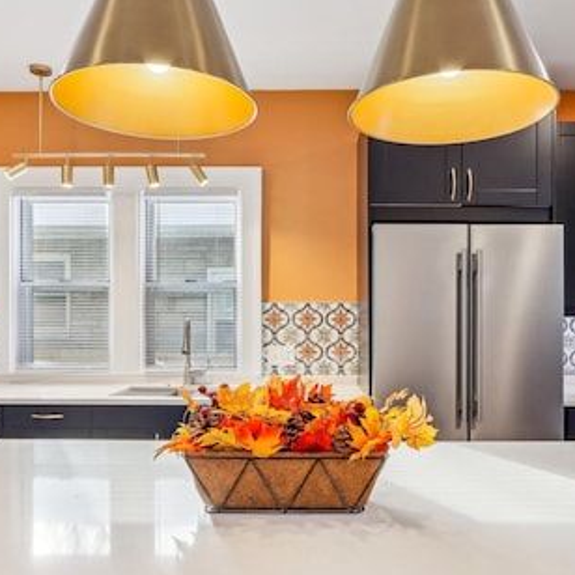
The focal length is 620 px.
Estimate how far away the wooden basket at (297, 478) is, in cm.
117.6
